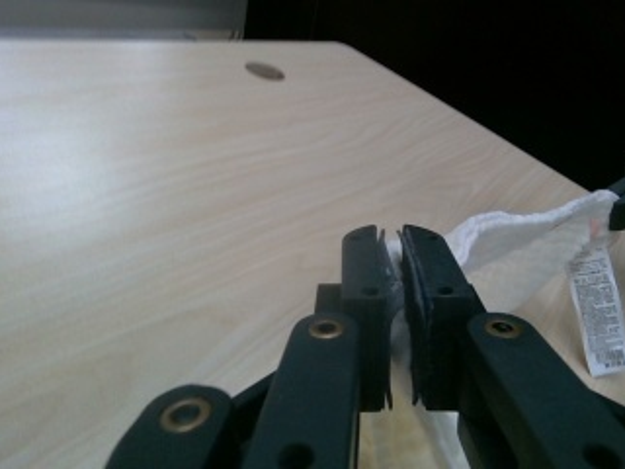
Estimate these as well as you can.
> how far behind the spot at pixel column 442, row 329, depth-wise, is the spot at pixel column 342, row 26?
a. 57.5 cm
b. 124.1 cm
b.
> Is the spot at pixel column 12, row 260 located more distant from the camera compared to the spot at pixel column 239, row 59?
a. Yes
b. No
b.
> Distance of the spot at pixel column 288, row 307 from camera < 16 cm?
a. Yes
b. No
b.
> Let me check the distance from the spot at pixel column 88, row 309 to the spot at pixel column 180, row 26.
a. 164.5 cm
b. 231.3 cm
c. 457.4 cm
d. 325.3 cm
a.
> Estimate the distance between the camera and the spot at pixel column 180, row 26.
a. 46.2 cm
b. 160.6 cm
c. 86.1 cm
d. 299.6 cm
b.
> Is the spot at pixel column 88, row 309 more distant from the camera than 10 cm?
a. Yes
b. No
a.
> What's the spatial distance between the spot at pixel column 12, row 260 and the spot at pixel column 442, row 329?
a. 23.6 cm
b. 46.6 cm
a.
